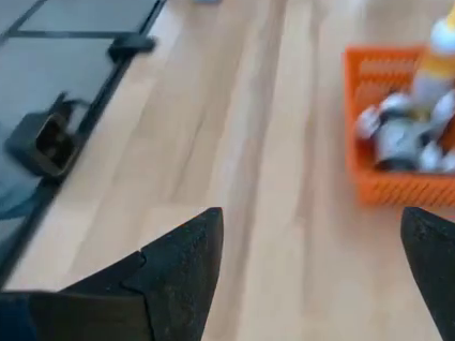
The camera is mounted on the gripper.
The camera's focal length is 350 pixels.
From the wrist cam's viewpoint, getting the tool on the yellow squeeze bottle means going up.
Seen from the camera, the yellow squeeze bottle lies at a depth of 11 inches.
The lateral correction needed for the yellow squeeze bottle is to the right.
